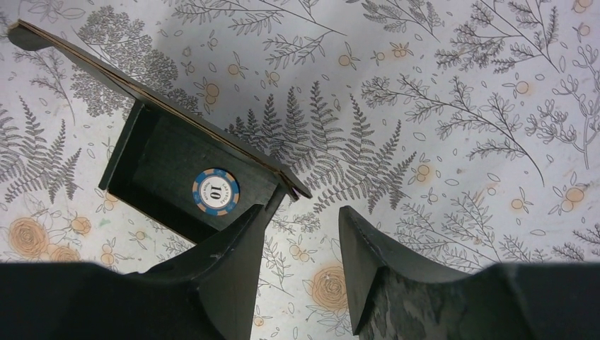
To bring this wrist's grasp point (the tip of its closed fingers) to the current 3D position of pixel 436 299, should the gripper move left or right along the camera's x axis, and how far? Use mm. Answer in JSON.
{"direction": "right", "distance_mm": 21}

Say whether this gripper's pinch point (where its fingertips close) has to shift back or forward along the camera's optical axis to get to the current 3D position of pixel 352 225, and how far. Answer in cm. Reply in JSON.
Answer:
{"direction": "back", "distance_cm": 3.8}

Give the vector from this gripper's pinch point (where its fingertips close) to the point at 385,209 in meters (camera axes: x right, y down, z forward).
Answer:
(0.069, 0.011, 0.101)

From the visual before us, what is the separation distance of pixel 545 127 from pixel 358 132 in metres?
0.141

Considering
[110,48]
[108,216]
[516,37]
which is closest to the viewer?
[516,37]

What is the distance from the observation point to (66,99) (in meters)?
0.262

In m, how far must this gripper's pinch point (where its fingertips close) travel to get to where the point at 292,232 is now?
0.116

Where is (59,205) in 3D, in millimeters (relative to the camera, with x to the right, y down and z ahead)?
(-223, 29, 277)

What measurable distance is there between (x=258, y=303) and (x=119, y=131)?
0.193 m

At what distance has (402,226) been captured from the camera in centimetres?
25.1

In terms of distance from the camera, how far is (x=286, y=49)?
23.9 cm

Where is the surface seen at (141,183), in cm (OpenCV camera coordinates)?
(-14.0, 0.9, 26.4)

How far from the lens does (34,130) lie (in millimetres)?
269

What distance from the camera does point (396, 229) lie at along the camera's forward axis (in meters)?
0.252

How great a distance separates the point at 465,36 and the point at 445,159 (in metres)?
0.093

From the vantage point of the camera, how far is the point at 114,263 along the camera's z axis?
281 mm

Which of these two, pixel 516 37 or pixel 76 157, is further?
pixel 76 157

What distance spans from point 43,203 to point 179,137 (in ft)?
0.491

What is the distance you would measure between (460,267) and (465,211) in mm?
48

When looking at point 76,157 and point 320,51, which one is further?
point 76,157

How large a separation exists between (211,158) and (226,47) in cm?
9.0

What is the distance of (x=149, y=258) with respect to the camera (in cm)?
27.7

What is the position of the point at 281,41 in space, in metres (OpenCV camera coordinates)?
(-0.017, -0.103, 0.238)

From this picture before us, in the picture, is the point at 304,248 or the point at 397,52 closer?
the point at 397,52

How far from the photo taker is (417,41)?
0.229 m

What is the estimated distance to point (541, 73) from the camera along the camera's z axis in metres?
0.225

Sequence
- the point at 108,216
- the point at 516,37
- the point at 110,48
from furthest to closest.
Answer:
the point at 108,216 > the point at 110,48 > the point at 516,37
